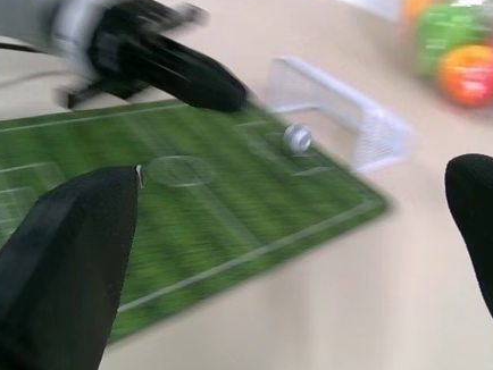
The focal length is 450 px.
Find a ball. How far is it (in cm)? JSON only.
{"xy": [298, 136], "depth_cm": 36.6}
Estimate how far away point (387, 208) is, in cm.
31.9
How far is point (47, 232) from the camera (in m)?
0.07
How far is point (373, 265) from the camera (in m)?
0.26
